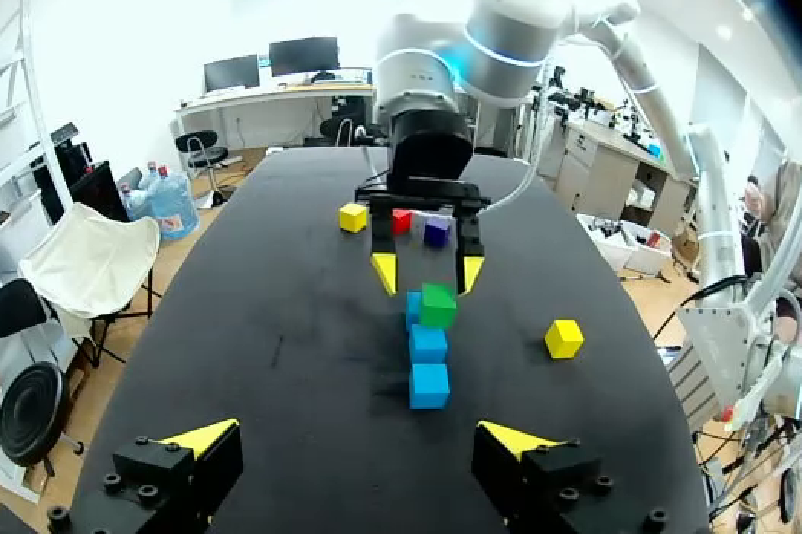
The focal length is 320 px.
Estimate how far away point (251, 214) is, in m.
0.521
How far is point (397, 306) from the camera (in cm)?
36.7
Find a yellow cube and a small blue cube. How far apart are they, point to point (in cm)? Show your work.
Yellow cube: pixel (564, 338), depth: about 28.6 cm
Small blue cube: pixel (427, 377), depth: about 26.7 cm
Difference across the image: about 15.8 cm
Depth difference = 28.6 - 26.7 = 1.9 cm
Straight-line distance = sqrt(difference across the image^2 + depth difference^2) = sqrt(15.8^2 + 1.9^2) = 15.9 cm
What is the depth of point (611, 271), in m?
0.412
